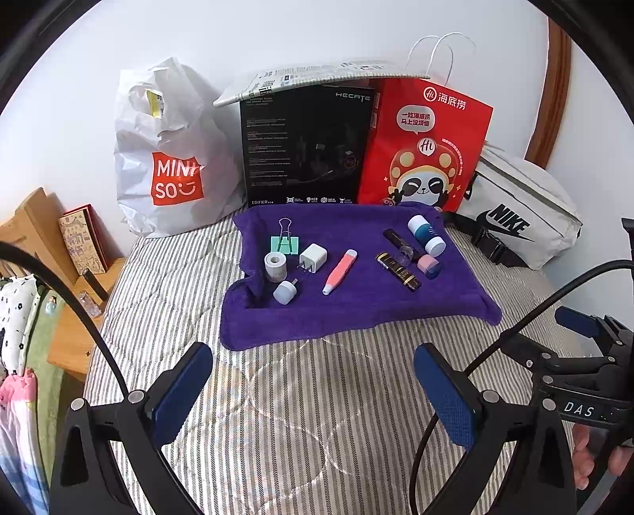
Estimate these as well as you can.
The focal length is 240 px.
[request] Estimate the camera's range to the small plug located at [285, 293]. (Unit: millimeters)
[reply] It's roughly 295 millimeters from the lens.
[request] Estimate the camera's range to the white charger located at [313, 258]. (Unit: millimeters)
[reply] It's roughly 328 millimeters from the lens.
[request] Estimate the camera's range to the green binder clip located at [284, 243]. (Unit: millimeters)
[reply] It's roughly 357 millimeters from the lens.
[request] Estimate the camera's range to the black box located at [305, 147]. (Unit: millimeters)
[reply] It's roughly 360 millimeters from the lens.
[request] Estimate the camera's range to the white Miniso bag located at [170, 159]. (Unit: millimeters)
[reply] It's roughly 275 millimeters from the lens.
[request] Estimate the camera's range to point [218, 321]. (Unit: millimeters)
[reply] It's roughly 289 millimeters from the lens.
